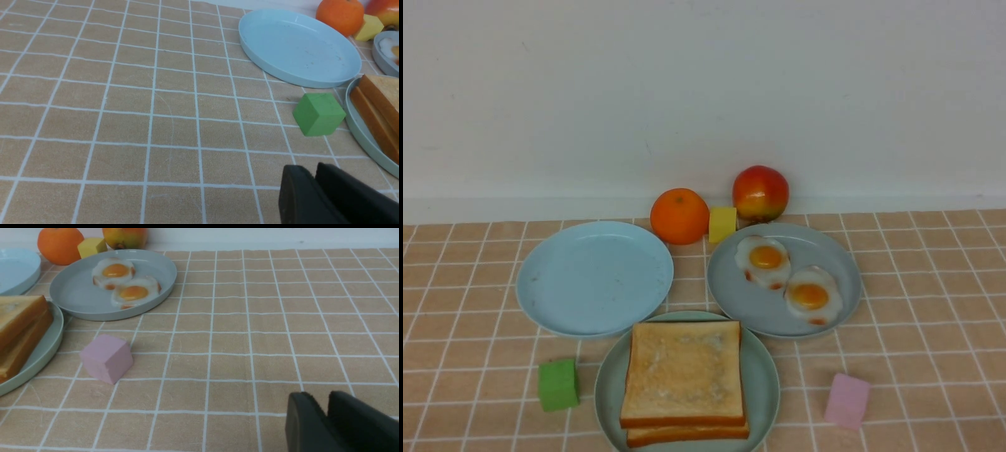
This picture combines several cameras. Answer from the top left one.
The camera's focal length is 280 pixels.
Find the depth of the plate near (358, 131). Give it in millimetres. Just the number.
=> 305
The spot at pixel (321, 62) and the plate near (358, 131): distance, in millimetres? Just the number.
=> 141
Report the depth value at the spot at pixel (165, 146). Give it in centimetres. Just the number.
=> 25.7
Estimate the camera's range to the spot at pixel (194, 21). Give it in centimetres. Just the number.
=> 42.3
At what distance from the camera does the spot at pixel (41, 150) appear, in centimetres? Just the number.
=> 22.9
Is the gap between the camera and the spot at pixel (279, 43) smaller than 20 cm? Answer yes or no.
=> No.
